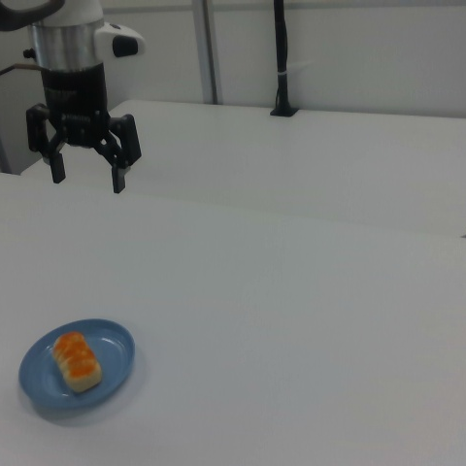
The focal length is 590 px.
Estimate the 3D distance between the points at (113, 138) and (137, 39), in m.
0.130
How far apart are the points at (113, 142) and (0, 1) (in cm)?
23.4
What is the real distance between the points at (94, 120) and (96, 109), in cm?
1.8
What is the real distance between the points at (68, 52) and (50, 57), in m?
0.022
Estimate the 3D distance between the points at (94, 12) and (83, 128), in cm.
14.0
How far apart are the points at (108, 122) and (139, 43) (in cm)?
10.3
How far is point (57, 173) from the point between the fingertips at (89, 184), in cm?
4.7
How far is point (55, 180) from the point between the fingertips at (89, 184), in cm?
4.7
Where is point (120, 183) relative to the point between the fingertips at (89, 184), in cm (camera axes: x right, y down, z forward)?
4.6, 0.1, -2.9
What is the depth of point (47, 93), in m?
0.711
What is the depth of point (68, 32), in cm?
65.4
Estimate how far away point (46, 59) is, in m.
0.674
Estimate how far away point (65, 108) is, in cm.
70.6
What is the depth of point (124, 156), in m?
0.742
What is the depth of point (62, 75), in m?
0.709
